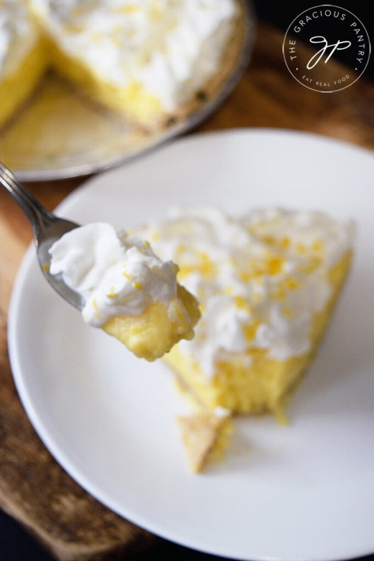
[INFO] point (9,146) or the pie slice at (253,301) in front: the pie slice at (253,301)
[INFO] front-most of point (187,76), point (334,390): point (334,390)
[INFO] point (162,301) range from camera: 360 mm
[INFO] point-to-point distance point (162,301)–the pie slice at (253,301): 71 mm
[INFO] Distance (point (187,76), point (334,390)): 198 mm
